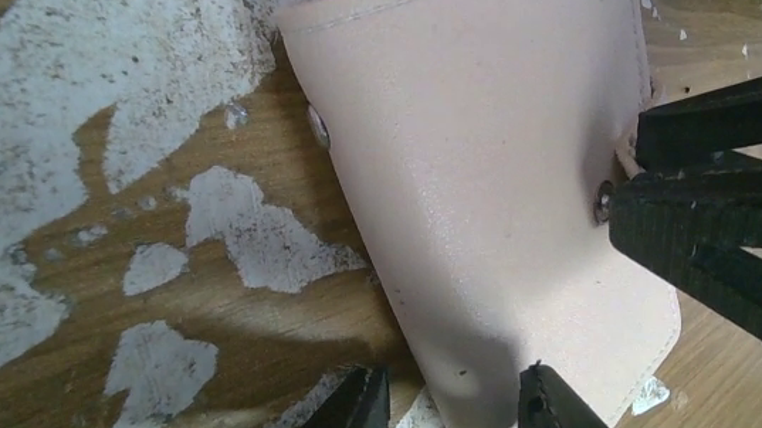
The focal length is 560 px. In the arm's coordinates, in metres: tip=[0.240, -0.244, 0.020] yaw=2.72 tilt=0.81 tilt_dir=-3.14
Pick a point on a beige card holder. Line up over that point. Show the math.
Beige card holder: pixel (474, 77)
Spot straight below the gripper: (453, 402)
Offset right in the picture ≈ 0.000 m
Offset up in the picture ≈ 0.054 m
Picture right, in the arm's axes = (cos(yaw), sin(yaw)) = (cos(2.72), sin(2.72)) = (-0.912, 0.409)
Picture up, in the arm's axes = (-sin(yaw), cos(yaw)) = (-0.409, -0.912)
Move = offset right · picture right + offset up · picture up = 0.000 · (-0.912, 0.409) + 0.054 · (-0.409, -0.912) = (-0.022, -0.049) m
Goal = tip + move = (0.240, -0.244) + (-0.022, -0.049) = (0.218, -0.293) m
Length of the move = √((-0.022)² + (-0.049)²) = 0.054 m
Already lined up (within 0.02 m)? 0.054 ≥ 0.02, so no
